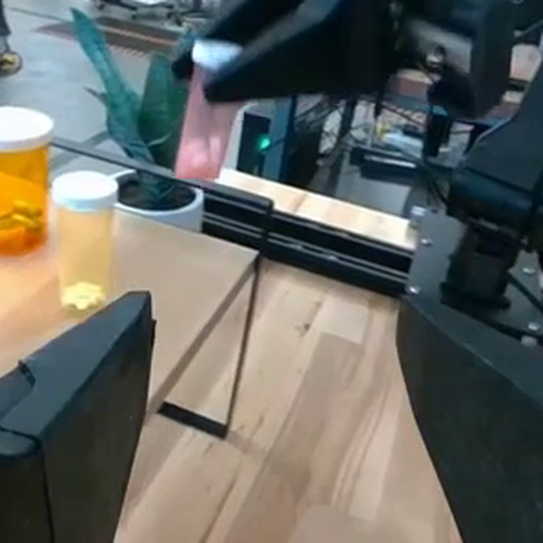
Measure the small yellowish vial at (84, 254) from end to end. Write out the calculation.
Real size ≈ 6.5 cm
Opposite edges: (84, 172), (84, 308)
Size in pixels = 308 − 172 = 136 px
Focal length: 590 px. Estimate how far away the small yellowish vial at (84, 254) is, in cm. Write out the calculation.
Depth = focal length × real size / size in pixels = 590 × 6.5 / 136 = 28.2 cm
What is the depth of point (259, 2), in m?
0.299
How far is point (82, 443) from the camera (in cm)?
6.7
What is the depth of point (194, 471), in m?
0.381
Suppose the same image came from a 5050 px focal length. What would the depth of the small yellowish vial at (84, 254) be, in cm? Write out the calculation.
Depth = focal length × real size / size in pixels = 5050 × 6.5 / 136 = 241.4 cm
